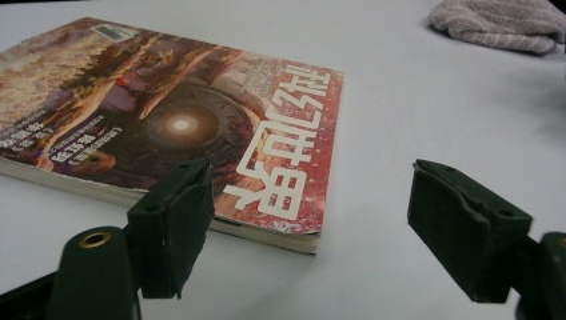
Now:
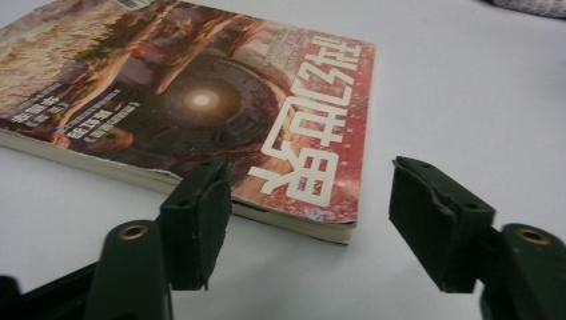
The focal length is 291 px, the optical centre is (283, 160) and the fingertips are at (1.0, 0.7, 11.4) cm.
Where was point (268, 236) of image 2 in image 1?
[241, 249]
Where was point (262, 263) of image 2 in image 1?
[234, 273]
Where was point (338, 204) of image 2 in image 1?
[305, 217]
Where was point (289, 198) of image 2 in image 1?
[260, 213]
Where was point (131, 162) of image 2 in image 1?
[113, 182]
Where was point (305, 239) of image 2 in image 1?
[275, 250]
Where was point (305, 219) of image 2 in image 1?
[274, 231]
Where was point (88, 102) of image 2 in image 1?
[73, 127]
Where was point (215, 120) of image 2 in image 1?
[194, 143]
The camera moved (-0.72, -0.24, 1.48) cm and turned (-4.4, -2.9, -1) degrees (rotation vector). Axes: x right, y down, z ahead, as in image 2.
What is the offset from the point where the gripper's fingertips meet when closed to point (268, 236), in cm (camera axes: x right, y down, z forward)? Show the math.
In image 1: (241, 249)
Lens distortion: small
Without the rotation = (241, 249) rotated by (4.4, 2.9, 1) degrees = (255, 224)
Disparity in x = 255 − 268 = -13 px
Pixels from centre = 255 − 283 = -28 px
Depth = (focal length × move right − pixels from centre × move ahead) ÷ disparity = (291 × (-0.72) − (-28) × 1.48) ÷ (-13) = (-209.52 − (-41.44)) ÷ (-13) = -168.08 ÷ (-13) = 12.9 cm
Right of the camera = (x − centre x) × depth ÷ focal length = (268 − 283) × 12.9 ÷ 291 = -0.7 cm
Down from the camera = (y − centre y) × depth ÷ focal length = (236 − 160) × 12.9 ÷ 291 = 3.4 cm
Offset = (right, down, depth) − fingertips = (-0.7, 3.4, 12.9) − (1.0, 0.7, 11.4) = (-1.7, 2.7, 1.5) cm
Between the fingers? no
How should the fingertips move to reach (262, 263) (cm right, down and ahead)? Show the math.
In image 1: (234, 273)
Lens distortion: small
Without the rotation = (234, 273) rotated by (4.4, 2.9, 1) degrees = (248, 247)
Disparity in y = 247 − 263 = -16 px
Pixels from centre = 247 − 160 = 87 px
Depth = (focal length × move down − pixels from centre × move ahead) ÷ disparity = (291 × (-0.24) − 87 × 1.48) ÷ (-16) = (-69.84 − 128.76) ÷ (-16) = -198.6 ÷ (-16) = 12.4 cm
Right of the camera = (x − centre x) × depth ÷ focal length = (262 − 283) × 12.4 ÷ 291 = -0.9 cm
Down from the camera = (y − centre y) × depth ÷ focal length = (263 − 160) × 12.4 ÷ 291 = 4.4 cm
Offset = (right, down, depth) − fingertips = (-0.9, 4.4, 12.4) − (1.0, 0.7, 11.4) = (-1.9, 3.7, 1.0) cm
Between the fingers? no
